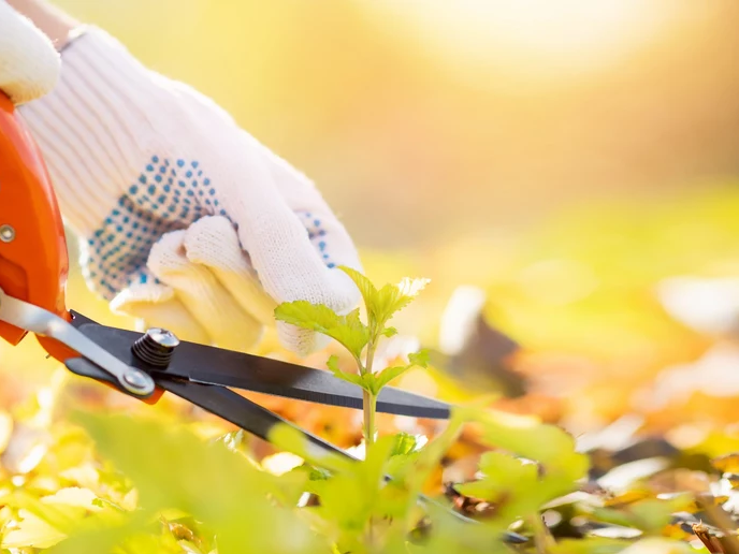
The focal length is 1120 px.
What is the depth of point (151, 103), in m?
0.56
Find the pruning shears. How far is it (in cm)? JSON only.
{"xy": [115, 349], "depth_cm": 48.7}
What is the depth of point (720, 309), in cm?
75.3
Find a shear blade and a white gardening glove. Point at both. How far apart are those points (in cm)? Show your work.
Shear blade: pixel (252, 375), depth ≈ 48.0 cm
White gardening glove: pixel (184, 204), depth ≈ 55.9 cm
Difference across the image ≈ 9.1 cm
Depth difference = 55.9 − 48.0 = 7.9 cm
Distance = √(difference across the image² + depth difference²) = √(9.1² + 7.9²) = 12.1 cm
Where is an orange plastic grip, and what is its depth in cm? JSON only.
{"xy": [20, 217], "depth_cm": 48.7}
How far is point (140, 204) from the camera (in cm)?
57.0
